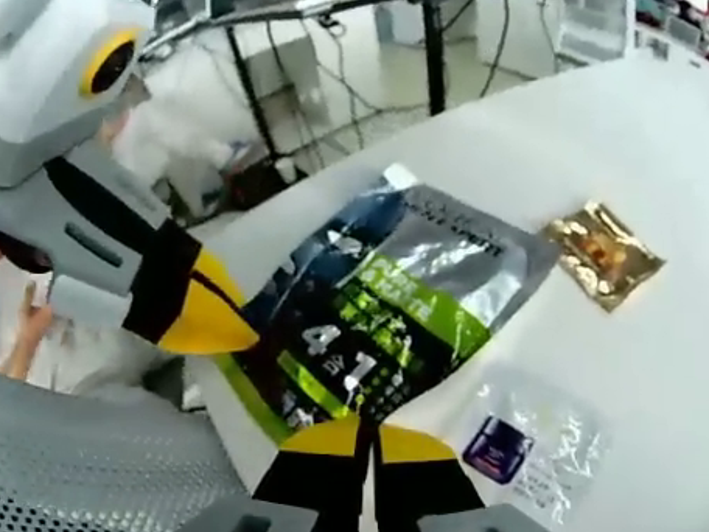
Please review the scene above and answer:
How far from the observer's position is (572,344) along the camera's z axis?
122 millimetres

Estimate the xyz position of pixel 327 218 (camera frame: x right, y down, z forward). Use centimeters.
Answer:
(-1.7, -3.0, 20.6)

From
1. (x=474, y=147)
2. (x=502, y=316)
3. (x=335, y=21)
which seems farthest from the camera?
(x=335, y=21)

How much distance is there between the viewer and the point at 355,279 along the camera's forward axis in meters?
0.162

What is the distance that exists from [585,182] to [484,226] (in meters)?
0.105

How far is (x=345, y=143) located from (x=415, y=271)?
174.8 centimetres

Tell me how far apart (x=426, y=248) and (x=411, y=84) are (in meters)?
2.481

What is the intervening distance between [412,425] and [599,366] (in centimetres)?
8.8

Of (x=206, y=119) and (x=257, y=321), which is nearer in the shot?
(x=257, y=321)

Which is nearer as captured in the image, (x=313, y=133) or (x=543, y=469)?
(x=543, y=469)

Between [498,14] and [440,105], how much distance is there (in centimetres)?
223.4

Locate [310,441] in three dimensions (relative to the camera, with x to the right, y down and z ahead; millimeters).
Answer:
(-14, 52, 88)

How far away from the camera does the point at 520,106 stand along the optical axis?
0.895 feet

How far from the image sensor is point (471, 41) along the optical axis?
2.851 meters

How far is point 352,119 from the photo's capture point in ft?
6.111

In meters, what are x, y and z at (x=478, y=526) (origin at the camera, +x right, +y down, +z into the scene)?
(0.023, 0.051, 0.046)

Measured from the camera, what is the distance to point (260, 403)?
0.134m

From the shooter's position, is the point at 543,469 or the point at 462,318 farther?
the point at 462,318

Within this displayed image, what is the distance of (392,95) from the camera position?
2.114 metres

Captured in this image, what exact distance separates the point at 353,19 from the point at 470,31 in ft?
7.049

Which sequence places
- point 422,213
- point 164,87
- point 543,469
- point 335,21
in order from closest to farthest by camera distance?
point 543,469, point 422,213, point 335,21, point 164,87

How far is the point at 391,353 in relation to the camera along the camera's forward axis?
13.3 cm

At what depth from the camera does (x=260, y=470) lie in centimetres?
11.5
